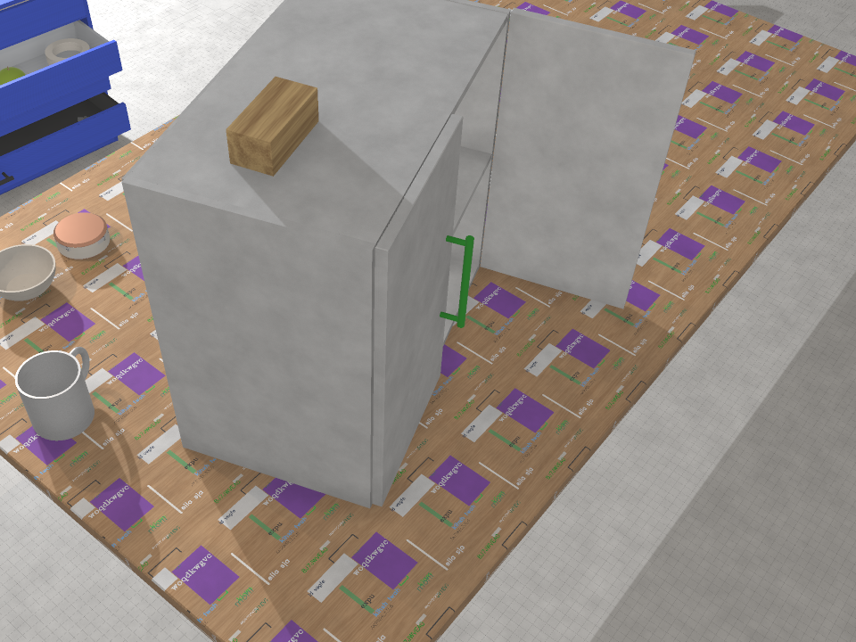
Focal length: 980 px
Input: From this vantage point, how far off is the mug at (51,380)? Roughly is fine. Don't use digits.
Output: Five feet.
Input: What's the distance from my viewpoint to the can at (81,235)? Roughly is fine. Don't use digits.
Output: Five feet.
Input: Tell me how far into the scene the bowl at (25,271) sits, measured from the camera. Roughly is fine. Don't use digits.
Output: Five feet.
